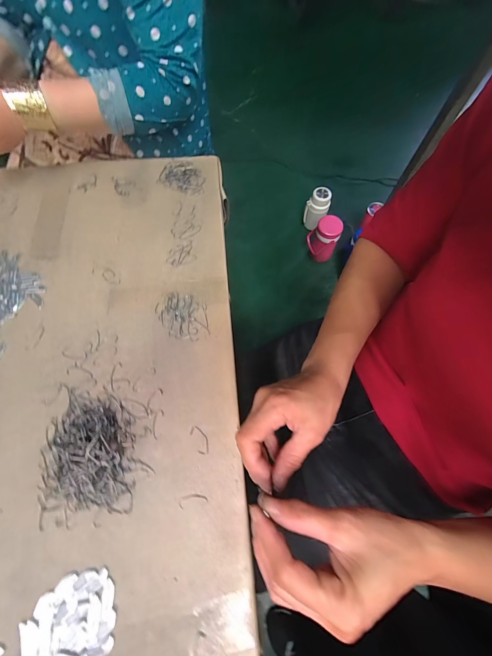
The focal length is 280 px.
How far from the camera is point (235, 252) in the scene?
4.810 feet

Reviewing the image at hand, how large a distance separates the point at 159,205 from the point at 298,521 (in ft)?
1.633

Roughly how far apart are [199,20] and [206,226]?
289mm

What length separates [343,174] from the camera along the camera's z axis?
61.41 inches

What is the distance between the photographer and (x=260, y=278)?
136.7 cm

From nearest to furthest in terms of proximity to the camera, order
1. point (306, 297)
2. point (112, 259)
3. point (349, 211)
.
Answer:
point (112, 259) → point (306, 297) → point (349, 211)

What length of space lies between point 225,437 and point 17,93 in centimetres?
54.0

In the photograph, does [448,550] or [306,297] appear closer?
[448,550]

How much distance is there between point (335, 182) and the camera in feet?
5.057

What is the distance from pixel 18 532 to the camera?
1.051 feet

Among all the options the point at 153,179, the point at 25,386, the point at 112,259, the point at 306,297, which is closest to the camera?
the point at 25,386

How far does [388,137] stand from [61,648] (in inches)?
94.90

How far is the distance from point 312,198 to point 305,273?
0.338m

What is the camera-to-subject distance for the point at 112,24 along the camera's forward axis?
1.400 feet

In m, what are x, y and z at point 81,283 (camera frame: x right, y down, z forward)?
(-0.257, -0.069, 0.442)

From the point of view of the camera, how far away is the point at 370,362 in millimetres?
343

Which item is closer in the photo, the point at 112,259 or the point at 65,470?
the point at 65,470

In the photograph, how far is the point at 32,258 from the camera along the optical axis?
459mm

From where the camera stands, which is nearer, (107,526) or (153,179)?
(107,526)

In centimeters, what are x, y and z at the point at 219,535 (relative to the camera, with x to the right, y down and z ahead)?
(-3.0, 23.7, 32.2)

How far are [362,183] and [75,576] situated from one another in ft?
5.894

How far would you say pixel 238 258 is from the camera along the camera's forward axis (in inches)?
56.58

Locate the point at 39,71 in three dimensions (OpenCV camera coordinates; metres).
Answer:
(-0.383, -0.477, 0.524)
